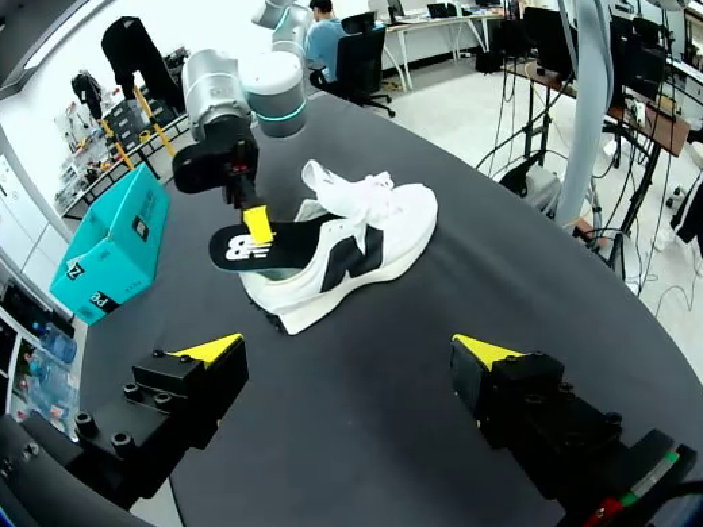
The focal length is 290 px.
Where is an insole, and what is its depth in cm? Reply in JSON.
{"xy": [235, 253], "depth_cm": 30.3}
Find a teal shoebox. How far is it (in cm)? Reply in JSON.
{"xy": [112, 253], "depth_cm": 43.6}
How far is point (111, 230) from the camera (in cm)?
43.4
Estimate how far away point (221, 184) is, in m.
0.35
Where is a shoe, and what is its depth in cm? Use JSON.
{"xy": [380, 233], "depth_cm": 35.9}
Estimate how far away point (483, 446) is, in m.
0.20
